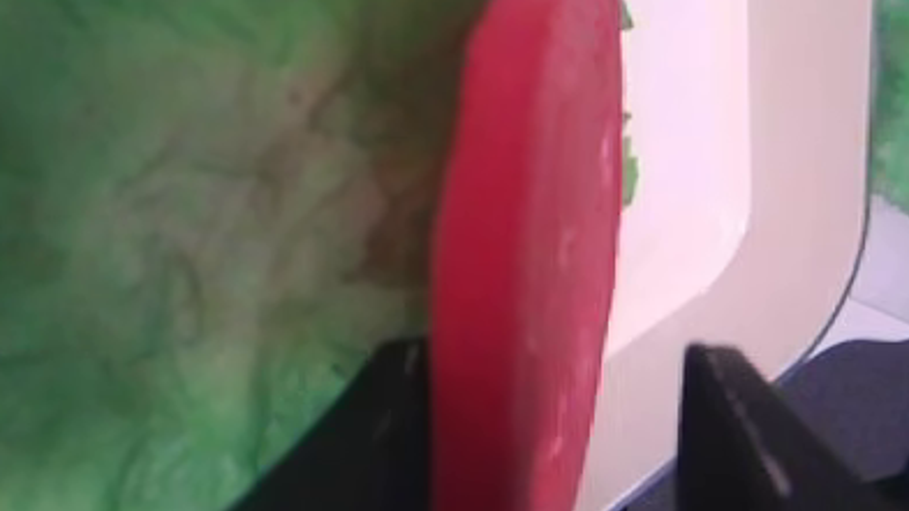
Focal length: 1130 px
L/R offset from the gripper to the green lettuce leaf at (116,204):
left 5.2cm
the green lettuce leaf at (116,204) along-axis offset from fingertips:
1.8cm
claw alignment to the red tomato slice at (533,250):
left 0.3cm, up 2.2cm
